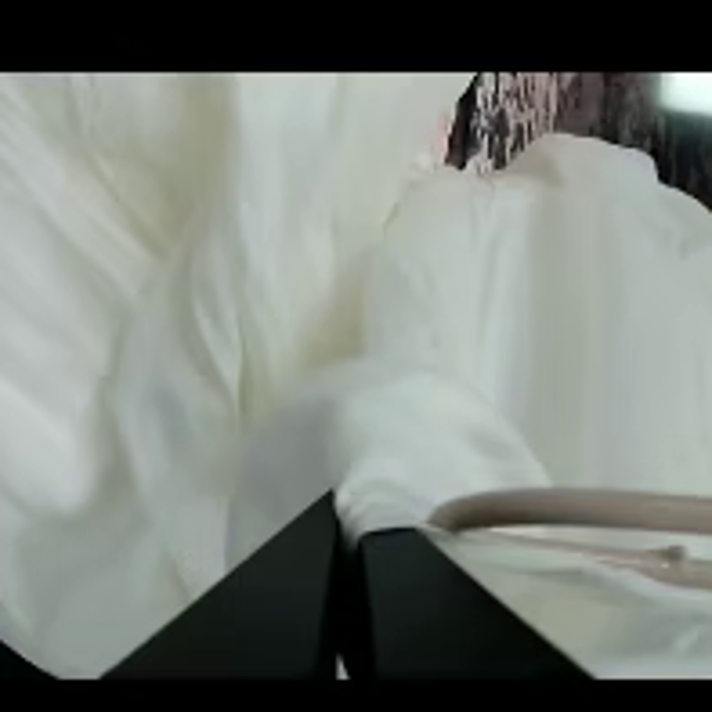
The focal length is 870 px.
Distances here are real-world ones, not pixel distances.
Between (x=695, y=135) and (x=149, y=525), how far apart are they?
336 mm

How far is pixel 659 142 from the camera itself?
44.1 cm

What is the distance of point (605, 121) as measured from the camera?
43.2 centimetres

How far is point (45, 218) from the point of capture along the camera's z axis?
0.265 metres

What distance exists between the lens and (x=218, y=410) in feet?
0.893

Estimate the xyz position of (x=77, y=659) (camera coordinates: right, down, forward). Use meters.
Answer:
(-0.091, 0.099, 0.277)

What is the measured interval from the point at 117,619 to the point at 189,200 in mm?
140

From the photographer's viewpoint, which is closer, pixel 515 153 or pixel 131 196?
pixel 131 196

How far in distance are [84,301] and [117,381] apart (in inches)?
1.07

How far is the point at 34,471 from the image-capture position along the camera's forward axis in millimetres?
275

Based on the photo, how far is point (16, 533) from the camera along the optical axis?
0.275m

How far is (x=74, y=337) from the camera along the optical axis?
0.274 m

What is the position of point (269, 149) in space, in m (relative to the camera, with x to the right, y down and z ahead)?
(-0.027, -0.063, 0.269)

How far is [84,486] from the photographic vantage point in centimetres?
27.8

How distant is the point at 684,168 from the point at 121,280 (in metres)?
0.302

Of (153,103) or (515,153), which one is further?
(515,153)

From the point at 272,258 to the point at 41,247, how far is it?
0.071 m

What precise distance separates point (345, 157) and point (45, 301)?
107mm

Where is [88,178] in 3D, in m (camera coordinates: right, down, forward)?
(-0.084, -0.056, 0.273)

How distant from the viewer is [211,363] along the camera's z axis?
0.270m

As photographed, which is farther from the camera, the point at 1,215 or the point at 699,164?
the point at 699,164
